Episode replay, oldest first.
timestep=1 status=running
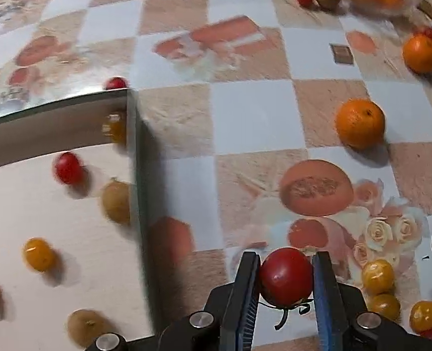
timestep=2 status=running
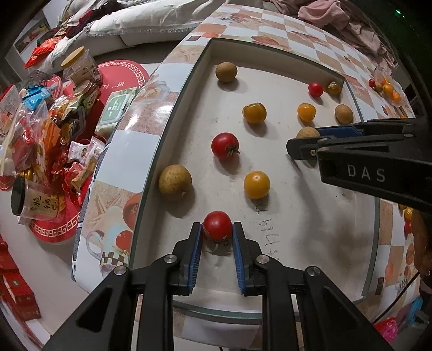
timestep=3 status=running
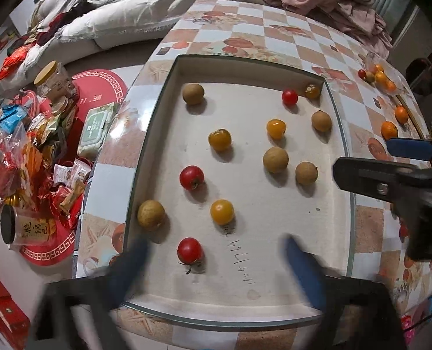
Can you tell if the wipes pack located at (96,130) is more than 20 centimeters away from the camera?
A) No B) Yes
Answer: B
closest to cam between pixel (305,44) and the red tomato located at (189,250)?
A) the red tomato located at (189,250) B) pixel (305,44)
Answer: A
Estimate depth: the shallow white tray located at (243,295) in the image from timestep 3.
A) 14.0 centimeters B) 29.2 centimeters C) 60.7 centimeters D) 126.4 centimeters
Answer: A
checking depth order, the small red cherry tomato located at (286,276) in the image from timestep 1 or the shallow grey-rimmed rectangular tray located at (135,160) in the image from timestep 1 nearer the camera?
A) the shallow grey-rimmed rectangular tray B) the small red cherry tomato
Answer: B
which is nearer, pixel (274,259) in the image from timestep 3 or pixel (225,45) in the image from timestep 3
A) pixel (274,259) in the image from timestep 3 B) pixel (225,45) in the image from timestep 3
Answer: A
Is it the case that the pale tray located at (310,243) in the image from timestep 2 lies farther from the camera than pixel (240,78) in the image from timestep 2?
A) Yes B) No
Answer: B
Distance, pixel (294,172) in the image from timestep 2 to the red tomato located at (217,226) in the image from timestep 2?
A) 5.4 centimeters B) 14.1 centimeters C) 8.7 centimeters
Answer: C
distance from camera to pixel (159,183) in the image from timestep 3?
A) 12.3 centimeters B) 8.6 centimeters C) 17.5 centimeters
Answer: C
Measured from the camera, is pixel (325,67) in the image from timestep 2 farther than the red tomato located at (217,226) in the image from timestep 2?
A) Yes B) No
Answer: A
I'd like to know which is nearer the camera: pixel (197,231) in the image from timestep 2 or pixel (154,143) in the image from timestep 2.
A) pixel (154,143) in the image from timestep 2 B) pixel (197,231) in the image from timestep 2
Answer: B
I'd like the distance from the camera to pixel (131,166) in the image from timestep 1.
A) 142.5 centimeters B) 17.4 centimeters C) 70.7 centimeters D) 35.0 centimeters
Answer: B
